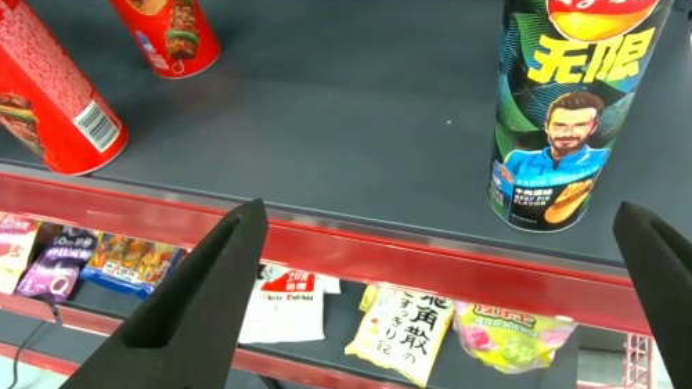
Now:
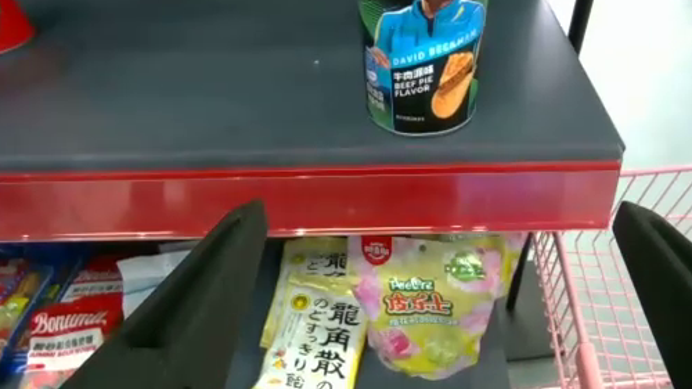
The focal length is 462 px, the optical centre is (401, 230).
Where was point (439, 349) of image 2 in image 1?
[516, 351]
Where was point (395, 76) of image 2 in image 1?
[516, 190]
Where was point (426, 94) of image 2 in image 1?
[542, 207]
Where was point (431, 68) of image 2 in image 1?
[550, 191]
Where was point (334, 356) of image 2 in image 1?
[420, 333]
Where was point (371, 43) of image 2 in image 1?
[500, 160]
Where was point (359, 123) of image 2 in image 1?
[477, 205]
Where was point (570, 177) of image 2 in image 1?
hidden
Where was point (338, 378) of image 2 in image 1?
[421, 353]
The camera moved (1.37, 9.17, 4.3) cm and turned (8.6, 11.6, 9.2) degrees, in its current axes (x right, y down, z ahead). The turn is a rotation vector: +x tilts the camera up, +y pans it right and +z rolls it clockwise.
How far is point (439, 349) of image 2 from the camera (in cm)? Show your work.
Match in image 1: (516, 351)
Lens distortion: small
Without the rotation = (516, 351) rotated by (-8.6, -11.6, -9.2) degrees = (447, 410)
Disparity in y = 410 - 349 = 61 px
Pixels from centre = 410 - 230 = 180 px
Depth = (focal length · move down - pixels from centre · move ahead) / disparity = (462 · 9.17 - 180 · 4.3) / 61 = (4236.54 - 774) / 61 = 3462.54 / 61 = 56.8 cm
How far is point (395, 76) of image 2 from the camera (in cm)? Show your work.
Match in image 1: (516, 190)
Lens distortion: small
Without the rotation = (516, 190) rotated by (-8.6, -11.6, -9.2) degrees = (418, 250)
Disparity in y = 250 - 76 = 174 px
Pixels from centre = 250 - 230 = 20 px
Depth = (focal length · move down - pixels from centre · move ahead) / disparity = (462 · 9.17 - 20 · 4.3) / 174 = (4236.54 - 86) / 174 = 4150.54 / 174 = 23.9 cm
